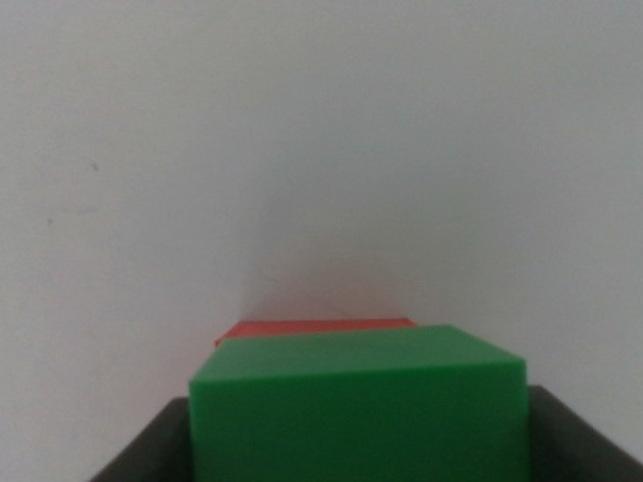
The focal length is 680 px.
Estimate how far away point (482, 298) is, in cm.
19.9
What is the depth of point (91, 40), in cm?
19.0
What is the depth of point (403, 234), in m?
0.20
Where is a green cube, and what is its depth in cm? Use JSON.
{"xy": [359, 429], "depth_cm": 10.2}
